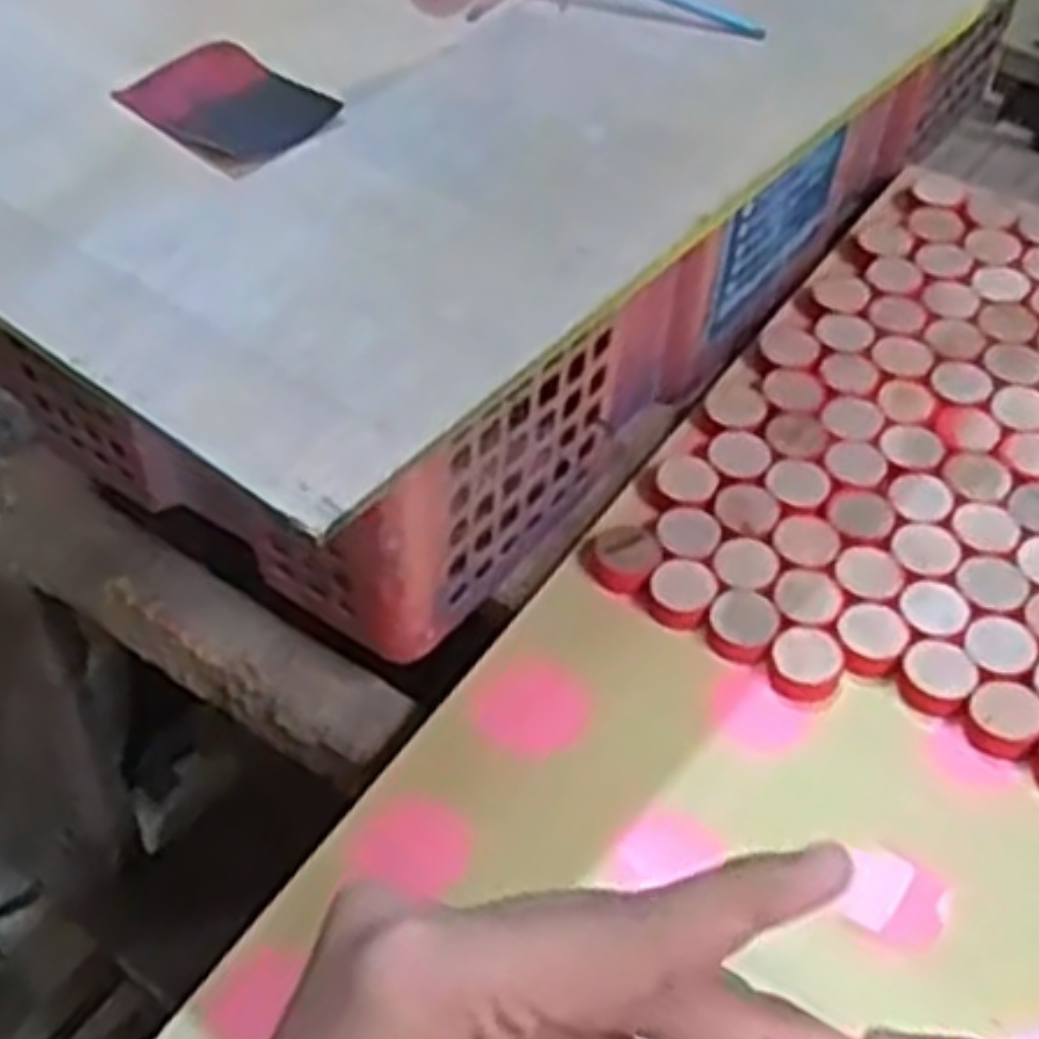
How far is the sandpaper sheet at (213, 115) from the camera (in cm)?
42.1
